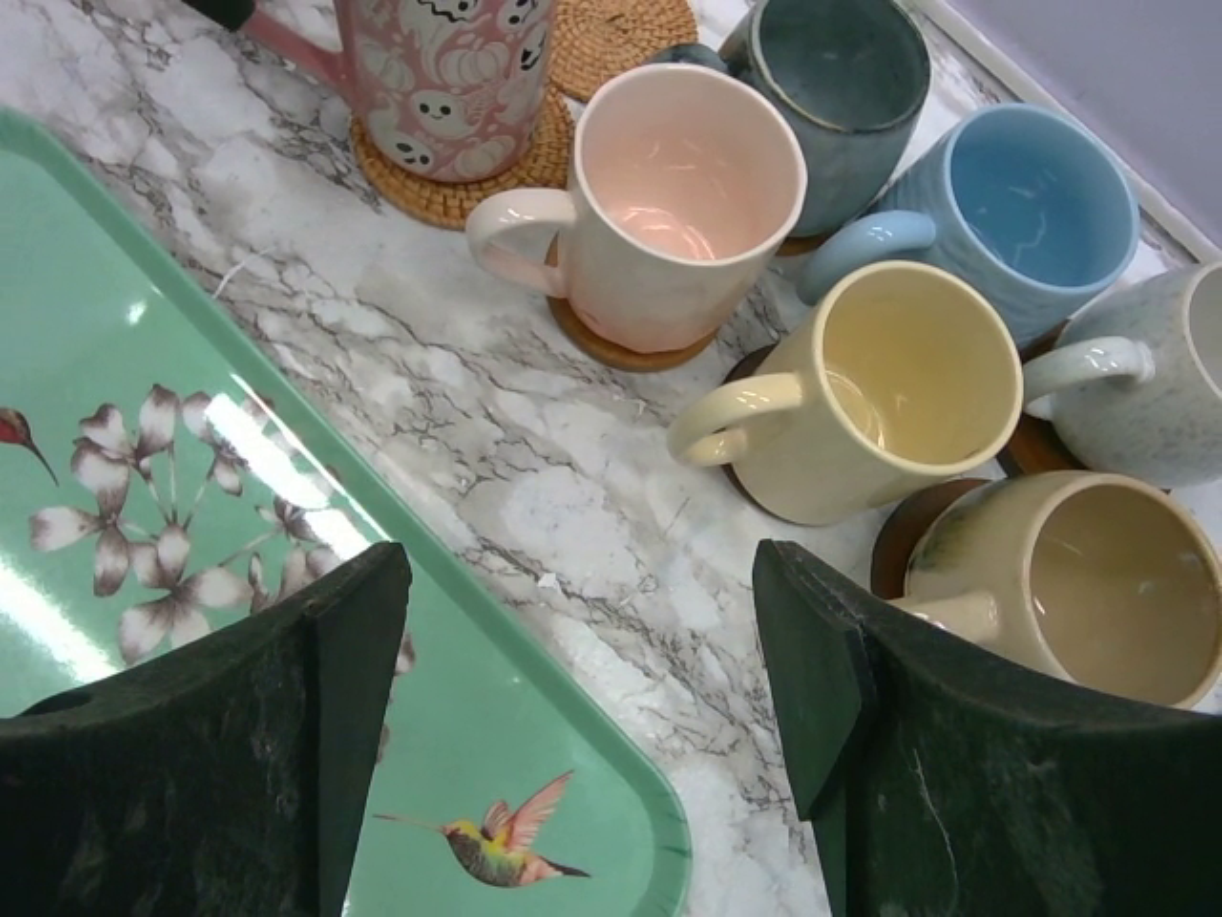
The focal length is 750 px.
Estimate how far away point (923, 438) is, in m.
0.314
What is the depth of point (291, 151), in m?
0.350
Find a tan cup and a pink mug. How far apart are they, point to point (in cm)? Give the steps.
Tan cup: pixel (888, 396), depth ≈ 33.4 cm
Pink mug: pixel (443, 77), depth ≈ 28.7 cm
Offset across the image ≈ 22.2 cm
Depth offset = 33.4 - 28.7 = 4.7 cm
Total distance = √(offset across the image² + depth offset²) = √(22.2² + 4.7²) = 22.7 cm
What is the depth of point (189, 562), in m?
0.292
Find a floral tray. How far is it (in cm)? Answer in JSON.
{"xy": [176, 488], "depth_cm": 29.8}
